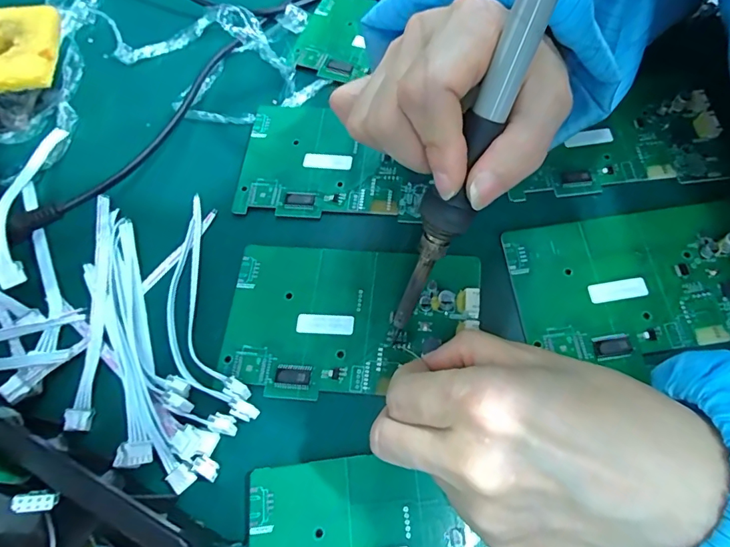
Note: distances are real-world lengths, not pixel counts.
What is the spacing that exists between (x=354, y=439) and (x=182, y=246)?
15.0 cm

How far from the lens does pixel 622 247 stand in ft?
0.792

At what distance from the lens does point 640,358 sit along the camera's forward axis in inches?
8.53

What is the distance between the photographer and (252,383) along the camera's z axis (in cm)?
23.8

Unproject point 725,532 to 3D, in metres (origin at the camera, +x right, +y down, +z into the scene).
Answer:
(0.105, 0.076, 0.126)

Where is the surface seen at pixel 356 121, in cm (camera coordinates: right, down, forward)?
(-0.3, -5.9, 18.0)

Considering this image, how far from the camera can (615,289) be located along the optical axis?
23.2cm

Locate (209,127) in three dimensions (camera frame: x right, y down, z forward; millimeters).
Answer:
(-103, -98, 318)

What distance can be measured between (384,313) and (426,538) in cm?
10.5

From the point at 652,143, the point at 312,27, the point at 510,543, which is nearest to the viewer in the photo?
the point at 510,543

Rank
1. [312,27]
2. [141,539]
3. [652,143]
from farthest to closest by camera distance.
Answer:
[312,27] → [652,143] → [141,539]

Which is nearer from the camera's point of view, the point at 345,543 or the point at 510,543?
the point at 510,543

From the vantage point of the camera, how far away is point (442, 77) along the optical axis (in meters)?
0.151

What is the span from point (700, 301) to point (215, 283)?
0.258 meters

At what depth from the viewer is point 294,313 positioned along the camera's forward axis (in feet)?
0.820

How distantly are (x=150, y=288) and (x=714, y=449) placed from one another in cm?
27.0

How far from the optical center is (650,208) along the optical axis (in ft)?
0.822

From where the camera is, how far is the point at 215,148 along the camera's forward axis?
0.311 metres

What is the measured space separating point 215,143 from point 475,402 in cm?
24.9

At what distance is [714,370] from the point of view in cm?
15.2

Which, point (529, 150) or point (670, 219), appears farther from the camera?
point (670, 219)

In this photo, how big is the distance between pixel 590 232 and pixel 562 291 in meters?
0.040

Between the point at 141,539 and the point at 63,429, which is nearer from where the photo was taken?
the point at 141,539
